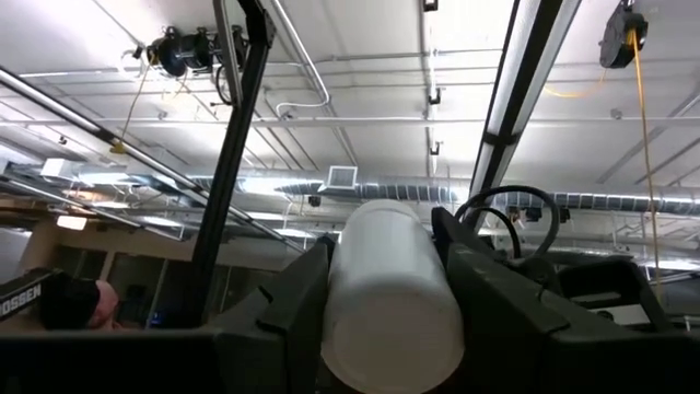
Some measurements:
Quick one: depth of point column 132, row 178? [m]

4.33 metres or so.

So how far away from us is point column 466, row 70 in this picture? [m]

Around 2.52 metres.

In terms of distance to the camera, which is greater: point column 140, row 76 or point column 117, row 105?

Point column 117, row 105 sits farther back.

